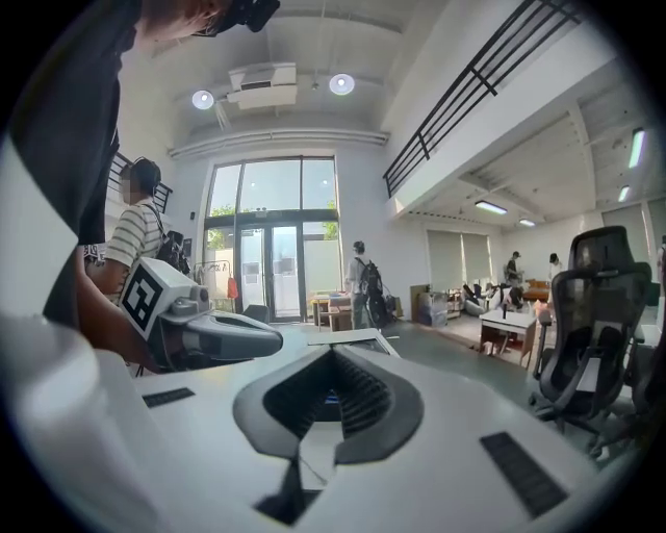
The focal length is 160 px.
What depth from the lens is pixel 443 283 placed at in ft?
12.799

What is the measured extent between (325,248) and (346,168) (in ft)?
7.251

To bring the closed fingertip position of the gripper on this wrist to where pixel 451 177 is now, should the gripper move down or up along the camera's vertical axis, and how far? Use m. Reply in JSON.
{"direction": "up", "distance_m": 1.364}

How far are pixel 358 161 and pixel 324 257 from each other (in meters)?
2.781

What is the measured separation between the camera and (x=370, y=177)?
12.351ft

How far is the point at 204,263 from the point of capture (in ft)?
10.469

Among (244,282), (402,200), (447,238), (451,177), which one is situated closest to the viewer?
(451,177)

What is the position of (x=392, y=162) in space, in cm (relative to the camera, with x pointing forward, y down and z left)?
(324.7, -253.9, -135.8)

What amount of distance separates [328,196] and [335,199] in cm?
20.8

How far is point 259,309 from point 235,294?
2.228 meters

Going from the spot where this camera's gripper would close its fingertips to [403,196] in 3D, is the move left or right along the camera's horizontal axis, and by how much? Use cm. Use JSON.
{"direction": "right", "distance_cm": 135.8}

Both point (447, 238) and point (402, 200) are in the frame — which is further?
point (447, 238)

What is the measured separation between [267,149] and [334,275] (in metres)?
3.771

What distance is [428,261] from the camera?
3.833 meters

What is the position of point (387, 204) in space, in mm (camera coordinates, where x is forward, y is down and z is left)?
(3517, -1529, -1229)

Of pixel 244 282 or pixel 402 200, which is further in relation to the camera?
pixel 244 282

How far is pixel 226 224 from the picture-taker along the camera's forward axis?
3.405 metres

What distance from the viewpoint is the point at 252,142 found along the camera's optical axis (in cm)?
317.5

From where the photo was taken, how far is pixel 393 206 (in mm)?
3283

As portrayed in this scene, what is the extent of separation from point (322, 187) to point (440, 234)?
11.747ft

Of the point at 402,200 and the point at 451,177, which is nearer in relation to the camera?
the point at 451,177

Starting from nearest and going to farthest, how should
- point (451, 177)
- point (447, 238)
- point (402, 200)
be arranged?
1. point (451, 177)
2. point (402, 200)
3. point (447, 238)

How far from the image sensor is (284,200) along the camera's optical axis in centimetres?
369.6

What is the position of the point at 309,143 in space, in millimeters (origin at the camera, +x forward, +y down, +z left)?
(3548, -3380, 727)

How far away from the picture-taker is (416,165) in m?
2.531

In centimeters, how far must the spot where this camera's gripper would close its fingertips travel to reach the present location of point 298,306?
373.8

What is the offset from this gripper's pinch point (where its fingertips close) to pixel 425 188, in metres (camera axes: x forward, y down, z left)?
(2.143, -1.374, -1.484)
